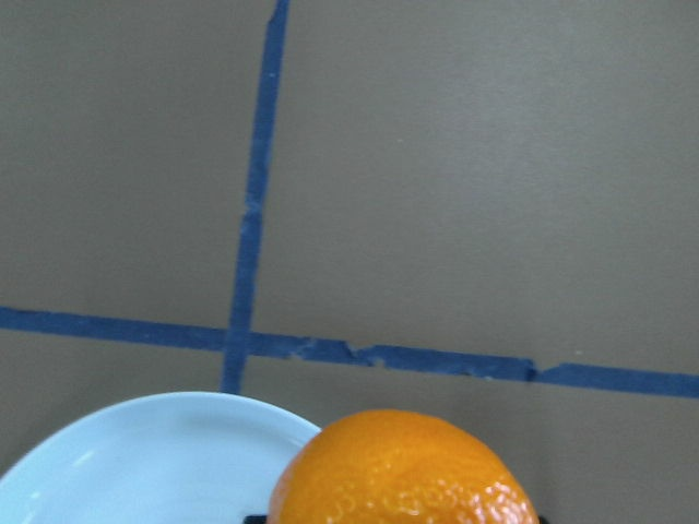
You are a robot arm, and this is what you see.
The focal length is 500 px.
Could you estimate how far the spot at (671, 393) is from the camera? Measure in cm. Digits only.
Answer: 21.2
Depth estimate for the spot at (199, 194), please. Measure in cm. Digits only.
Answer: 23.4
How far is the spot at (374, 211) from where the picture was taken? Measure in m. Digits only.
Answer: 0.232
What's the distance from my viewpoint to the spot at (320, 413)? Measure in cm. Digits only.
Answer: 21.1
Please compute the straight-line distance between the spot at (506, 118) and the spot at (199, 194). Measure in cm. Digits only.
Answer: 15.0
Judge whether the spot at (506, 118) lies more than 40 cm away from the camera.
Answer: No.
